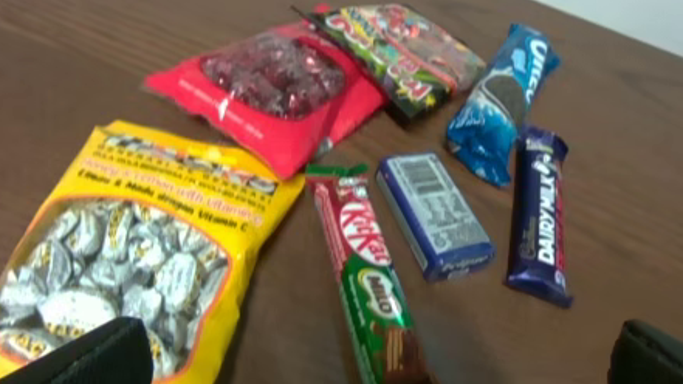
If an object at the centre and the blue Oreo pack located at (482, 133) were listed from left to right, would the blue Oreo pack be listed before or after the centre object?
after

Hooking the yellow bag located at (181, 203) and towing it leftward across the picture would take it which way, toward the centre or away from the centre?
away from the centre

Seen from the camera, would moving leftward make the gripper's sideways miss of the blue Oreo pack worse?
yes

